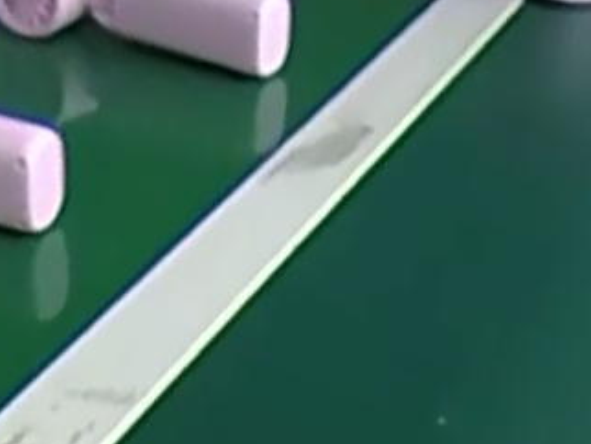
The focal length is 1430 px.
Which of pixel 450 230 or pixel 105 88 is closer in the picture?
pixel 450 230

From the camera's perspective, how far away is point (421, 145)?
627mm

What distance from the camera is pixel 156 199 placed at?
801mm

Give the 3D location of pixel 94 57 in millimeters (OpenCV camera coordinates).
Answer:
(-109, -89, 774)

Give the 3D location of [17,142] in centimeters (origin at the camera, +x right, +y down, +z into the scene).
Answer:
(-10.8, -3.1, 55.2)

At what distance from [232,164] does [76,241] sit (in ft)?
0.49

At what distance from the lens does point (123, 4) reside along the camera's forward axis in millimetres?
746

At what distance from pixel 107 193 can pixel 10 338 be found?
0.788 ft

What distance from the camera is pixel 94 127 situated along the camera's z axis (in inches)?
31.44

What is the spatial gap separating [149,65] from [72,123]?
0.255 feet

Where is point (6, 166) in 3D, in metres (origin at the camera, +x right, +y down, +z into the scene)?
(-0.113, -0.022, 0.554)

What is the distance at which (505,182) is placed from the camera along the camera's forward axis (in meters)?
0.63

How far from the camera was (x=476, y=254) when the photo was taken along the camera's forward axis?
2.047 ft

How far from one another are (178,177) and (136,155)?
0.099 feet

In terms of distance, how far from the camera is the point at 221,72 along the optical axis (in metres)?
0.73

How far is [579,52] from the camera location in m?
0.78

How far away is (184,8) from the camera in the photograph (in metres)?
0.72

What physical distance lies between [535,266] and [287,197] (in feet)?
0.36

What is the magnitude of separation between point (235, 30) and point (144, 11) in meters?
0.06

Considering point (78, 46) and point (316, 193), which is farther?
point (78, 46)

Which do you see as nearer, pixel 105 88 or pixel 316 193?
pixel 316 193
